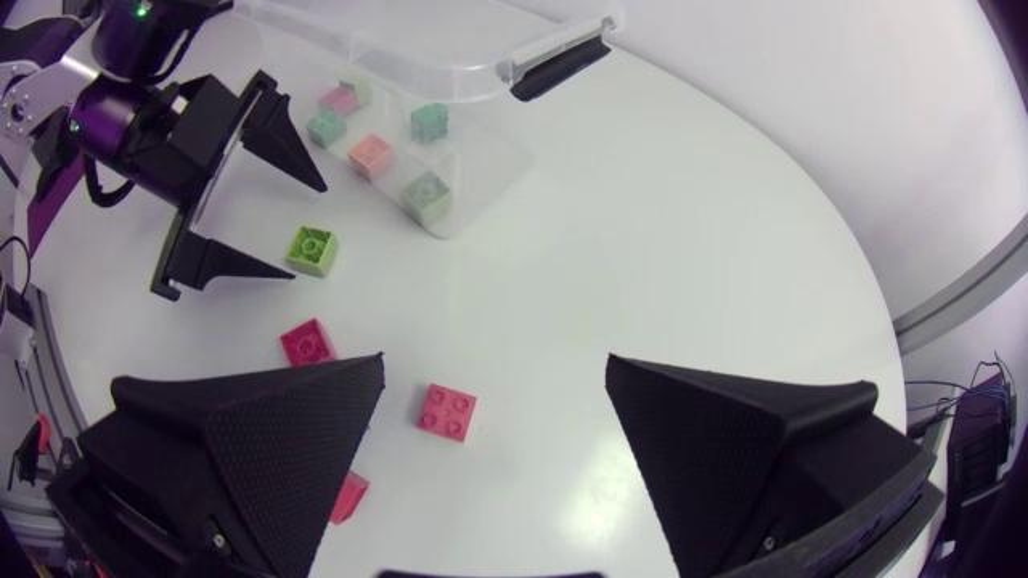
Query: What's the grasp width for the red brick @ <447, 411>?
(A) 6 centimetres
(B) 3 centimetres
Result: (B) 3 centimetres
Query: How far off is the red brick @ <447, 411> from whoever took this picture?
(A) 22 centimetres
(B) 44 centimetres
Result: (A) 22 centimetres
